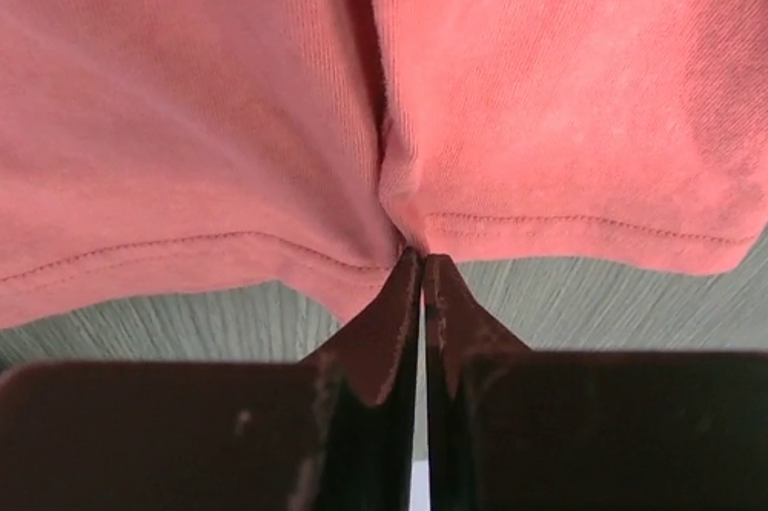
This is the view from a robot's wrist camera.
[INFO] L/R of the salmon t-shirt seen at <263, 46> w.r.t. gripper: left
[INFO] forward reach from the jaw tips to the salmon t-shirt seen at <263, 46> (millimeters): 8
